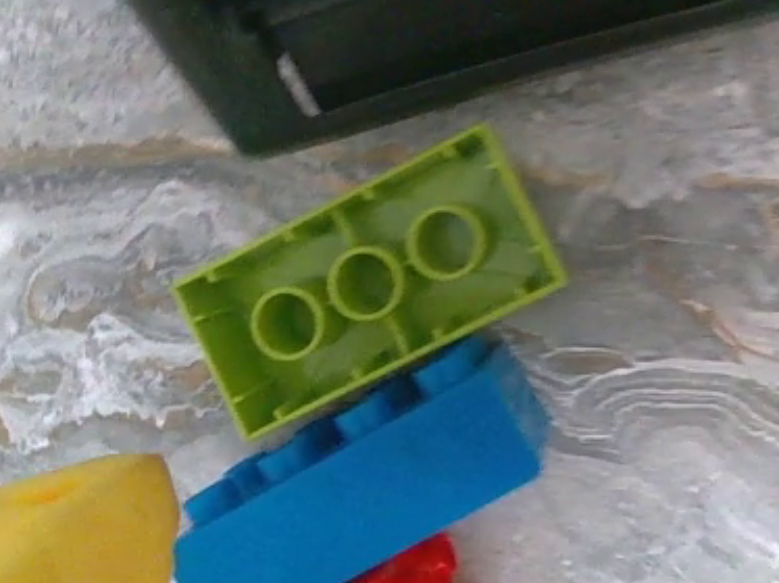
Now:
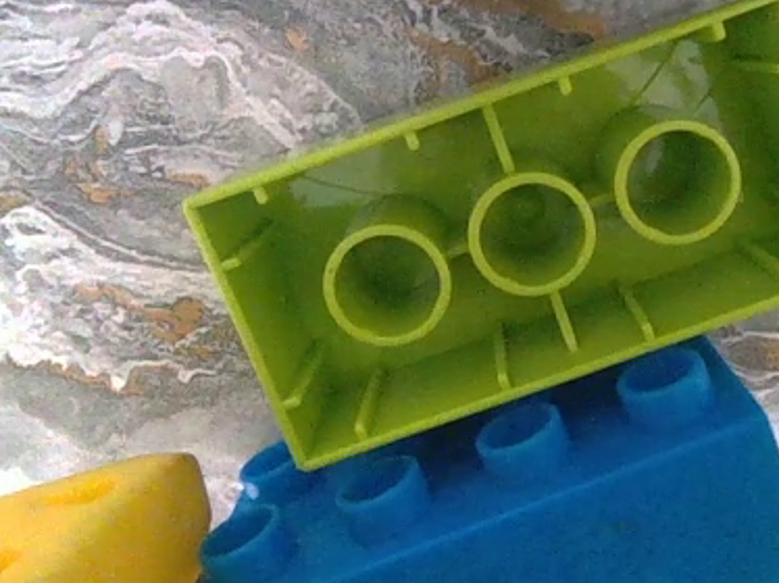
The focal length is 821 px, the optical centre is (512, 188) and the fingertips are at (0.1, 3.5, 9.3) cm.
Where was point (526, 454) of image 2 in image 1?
[360, 414]
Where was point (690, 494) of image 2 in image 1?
[447, 425]
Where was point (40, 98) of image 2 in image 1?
[109, 247]
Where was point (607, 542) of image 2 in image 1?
[404, 460]
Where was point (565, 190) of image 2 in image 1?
[382, 254]
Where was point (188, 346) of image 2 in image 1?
[201, 393]
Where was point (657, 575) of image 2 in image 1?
[435, 478]
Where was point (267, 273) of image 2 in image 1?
[229, 329]
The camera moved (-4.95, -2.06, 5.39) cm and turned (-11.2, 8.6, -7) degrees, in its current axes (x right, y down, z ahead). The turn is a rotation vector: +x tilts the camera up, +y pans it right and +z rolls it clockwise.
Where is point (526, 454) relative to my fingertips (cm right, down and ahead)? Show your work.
In image 1: (360, 414)
Lens distortion: small
Corrected for the turn = (360, 414) rotated by (11.2, -8.6, 7) degrees = (218, 226)
Shift in x = 218 - 526 = -308 px
Pixels from centre = 218 - 512 = -294 px
Depth = (focal length * move right - pixels from centre * move ahead) / shift = (821 * (-4.95) - (-294) * 5.39) / (-308) = (-4063.95 - (-1584.66)) / (-308) = -2479.29 / (-308) = 8.0 cm
Right of the camera = (x - centre x) * depth / focal length = (526 - 512) * 8.0 / 821 = 0.1 cm
Down from the camera = (y - centre y) * depth / focal length = (454 - 188) * 8.0 / 821 = 2.6 cm
Offset = (right, down, depth) - fingertips = (0.1, 2.6, 8.0) - (0.1, 3.5, 9.3) = (0.0, -0.9, -1.3) cm
Would closing now pinch that exact spot? maybe
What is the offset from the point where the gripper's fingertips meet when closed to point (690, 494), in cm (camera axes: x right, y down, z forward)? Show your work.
In image 1: (447, 425)
Lens distortion: small
Corrected for the turn = (447, 425) rotated by (11.2, -8.6, 7) degrees = (306, 245)
Shift in x = 306 - 690 = -384 px
Pixels from centre = 306 - 512 = -206 px
Depth = (focal length * move right - pixels from centre * move ahead) / shift = (821 * (-4.95) - (-206) * 5.39) / (-384) = (-4063.95 - (-1110.34)) / (-384) = -2953.61 / (-384) = 7.7 cm
Right of the camera = (x - centre x) * depth / focal length = (690 - 512) * 7.7 / 821 = 1.7 cm
Down from the camera = (y - centre y) * depth / focal length = (494 - 188) * 7.7 / 821 = 2.9 cm
Offset = (right, down, depth) - fingertips = (1.7, 2.9, 7.7) - (0.1, 3.5, 9.3) = (1.6, -0.6, -1.6) cm
Would closing now pinch that exact spot? maybe
